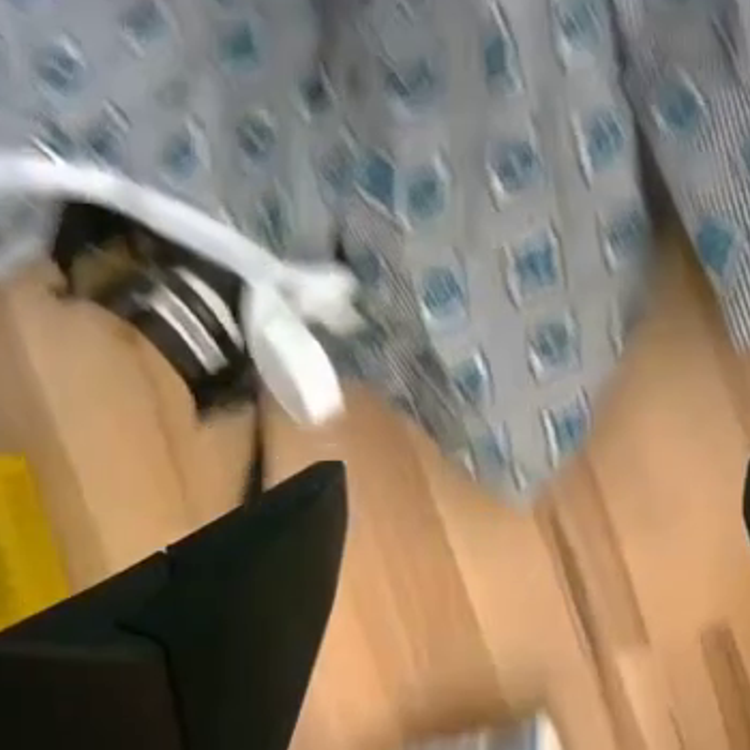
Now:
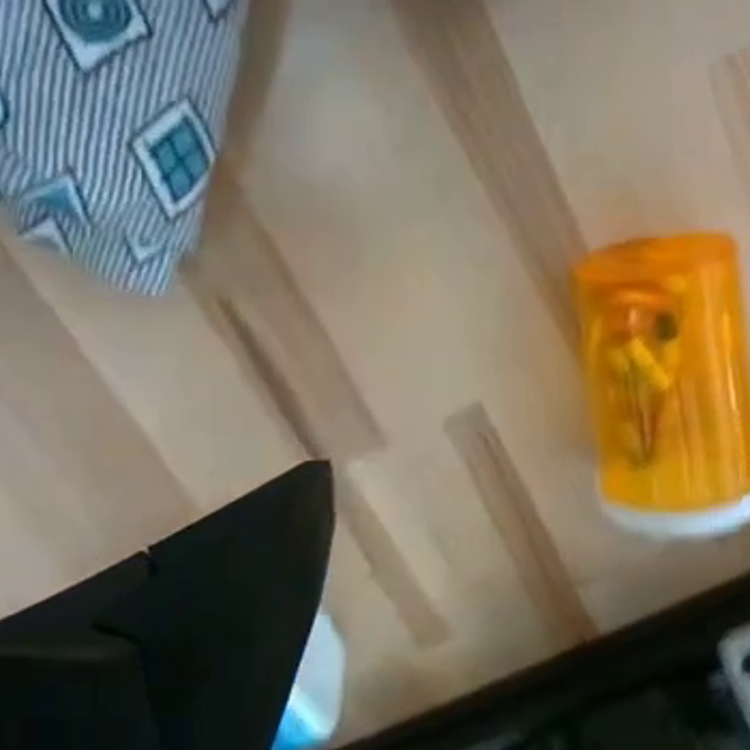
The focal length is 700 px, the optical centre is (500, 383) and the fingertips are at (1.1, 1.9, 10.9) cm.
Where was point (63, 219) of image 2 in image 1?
[487, 457]
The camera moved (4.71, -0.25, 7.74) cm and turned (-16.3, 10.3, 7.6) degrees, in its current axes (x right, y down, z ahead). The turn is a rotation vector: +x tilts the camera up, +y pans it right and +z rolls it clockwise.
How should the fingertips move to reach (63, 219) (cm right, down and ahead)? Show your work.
In image 1: (487, 457)
Lens distortion: small
Without the rotation = (487, 457) rotated by (16.3, -10.3, -7.6) degrees = (355, 266)
Disparity in x = 355 - 63 = 292 px
Pixels from centre = 355 - 500 = -145 px
Depth = (focal length × move right - pixels from centre × move ahead) / disparity = (700 × 4.71 - (-145) × 7.74) / 292 = (3297 - (-1122.3)) / 292 = 4419.3 / 292 = 15.1 cm
Right of the camera ≈ -9.6 cm
Down from the camera ≈ -3.6 cm
Offset = (right, down, depth) - fingertips = (-9.6, -3.6, 15.1) - (1.1, 1.9, 10.9) = (-10.7, -5.5, 4.2) cm
Would closing now pinch that exact spot? no
